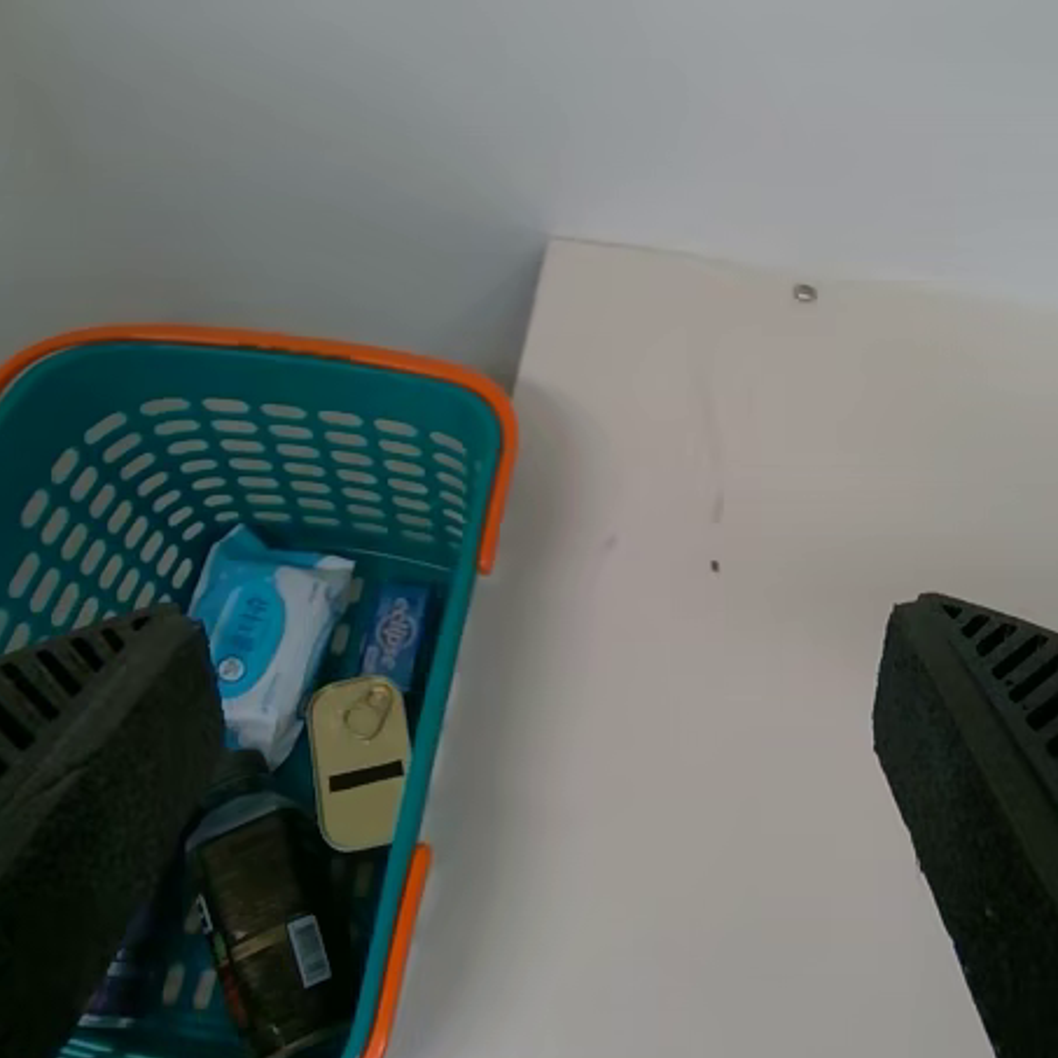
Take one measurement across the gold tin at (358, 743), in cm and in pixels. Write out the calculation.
Actual size ≈ 9.9 cm
Edges: (351, 681), (371, 848)
Apparent size = √((371 − 351)² + (848 − 681)²) = 168 px
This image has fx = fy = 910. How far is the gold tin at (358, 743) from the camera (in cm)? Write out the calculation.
Depth = focal length × actual size ÷ apparent size = 910 × 9.9 ÷ 168 = 53.6 cm
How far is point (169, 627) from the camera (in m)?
0.108
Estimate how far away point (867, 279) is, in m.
0.592
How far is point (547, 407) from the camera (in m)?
0.538
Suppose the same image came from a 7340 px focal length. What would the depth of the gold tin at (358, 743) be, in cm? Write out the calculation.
Depth = focal length × actual size ÷ apparent size = 7340 × 9.9 ÷ 168 = 432.5 cm
